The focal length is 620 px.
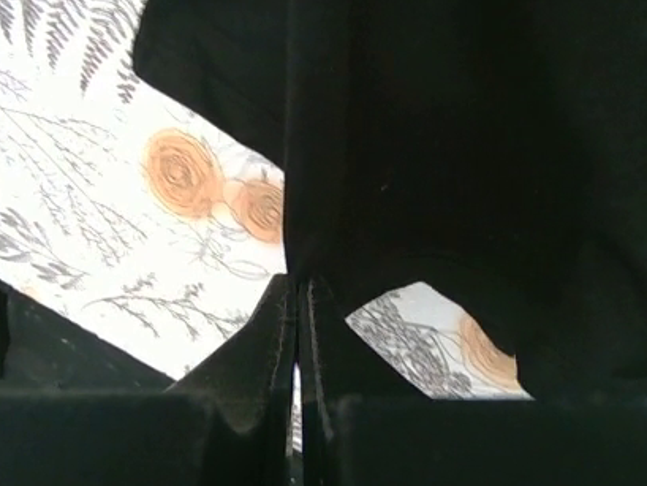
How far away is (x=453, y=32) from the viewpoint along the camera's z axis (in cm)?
19.4

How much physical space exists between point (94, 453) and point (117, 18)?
0.237 meters

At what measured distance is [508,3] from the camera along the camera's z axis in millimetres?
185

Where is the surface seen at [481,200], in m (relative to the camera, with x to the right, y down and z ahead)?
(0.053, -0.015, 0.210)

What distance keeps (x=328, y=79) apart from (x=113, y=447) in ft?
0.600

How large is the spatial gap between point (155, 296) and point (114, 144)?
0.075 m

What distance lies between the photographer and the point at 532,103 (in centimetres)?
19.2

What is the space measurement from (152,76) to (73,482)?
0.230 m

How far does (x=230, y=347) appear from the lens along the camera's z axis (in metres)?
0.098

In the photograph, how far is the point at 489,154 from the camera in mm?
203

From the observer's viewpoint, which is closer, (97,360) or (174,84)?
(174,84)

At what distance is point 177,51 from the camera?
9.11 inches

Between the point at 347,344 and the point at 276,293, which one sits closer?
the point at 347,344

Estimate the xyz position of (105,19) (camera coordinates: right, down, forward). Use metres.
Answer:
(-0.087, -0.089, 0.240)

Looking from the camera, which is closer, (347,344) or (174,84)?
(347,344)

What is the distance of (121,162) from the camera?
269 mm

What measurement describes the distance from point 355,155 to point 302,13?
0.050m

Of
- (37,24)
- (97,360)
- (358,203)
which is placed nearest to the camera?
(358,203)

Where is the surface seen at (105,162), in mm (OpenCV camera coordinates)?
(-97, -36, 272)

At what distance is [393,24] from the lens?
195mm

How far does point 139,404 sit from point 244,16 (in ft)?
0.663

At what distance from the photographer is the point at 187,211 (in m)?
0.265

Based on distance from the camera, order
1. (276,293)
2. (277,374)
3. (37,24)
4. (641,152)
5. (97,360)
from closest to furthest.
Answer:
(277,374), (276,293), (641,152), (37,24), (97,360)
